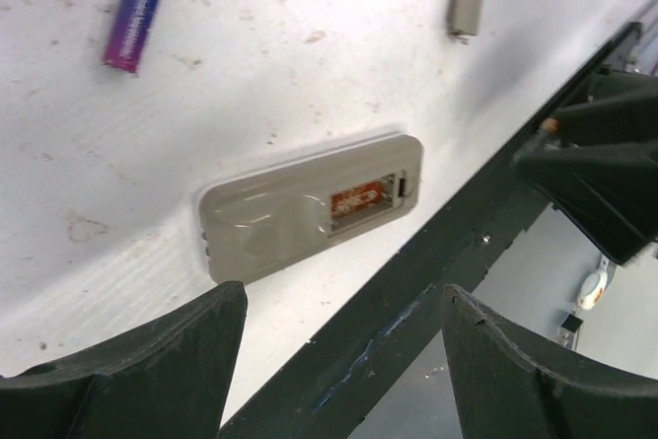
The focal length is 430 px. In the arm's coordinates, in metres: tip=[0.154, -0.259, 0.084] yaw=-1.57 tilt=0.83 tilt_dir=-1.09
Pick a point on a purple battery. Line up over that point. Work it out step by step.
Purple battery: at (136, 20)
Where the gripper would land: (252, 231)
Offset right in the image ≈ -0.026 m
Offset up in the image ≈ 0.083 m
Image right, in the arm's axes = (cos(yaw), sin(yaw)) = (cos(-1.57), sin(-1.57)) = (0.001, -1.000)
Image up, in the arm's axes = (-sin(yaw), cos(yaw)) = (1.000, 0.001)
Move = offset right * image right + offset up * image up = -0.026 * (0.001, -1.000) + 0.083 * (1.000, 0.001) = (0.083, 0.026) m
Target = tip + move = (0.154, -0.259) + (0.083, 0.026) = (0.237, -0.233) m
Distance to move = sqrt(0.083^2 + 0.026^2) = 0.087 m
Lined up already (within 0.02 m)? 0.087 >= 0.02, so no
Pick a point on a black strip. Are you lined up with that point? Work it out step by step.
Black strip: at (311, 404)
Where the gripper would land: (252, 231)
Offset right in the image ≈ 0.035 m
Offset up in the image ≈ -0.161 m
Image right, in the arm's axes = (cos(yaw), sin(yaw)) = (cos(-1.57), sin(-1.57)) = (0.001, -1.000)
Image up, in the arm's axes = (-sin(yaw), cos(yaw)) = (1.000, 0.001)
Move = offset right * image right + offset up * image up = 0.035 * (0.001, -1.000) + (-0.161) * (1.000, 0.001) = (-0.161, -0.035) m
Target = tip + move = (0.154, -0.259) + (-0.161, -0.035) = (-0.007, -0.294) m
Distance to move = sqrt((-0.161)^2 + (-0.035)^2) = 0.165 m
Lined up (within 0.02 m)? 0.165 >= 0.02, so no
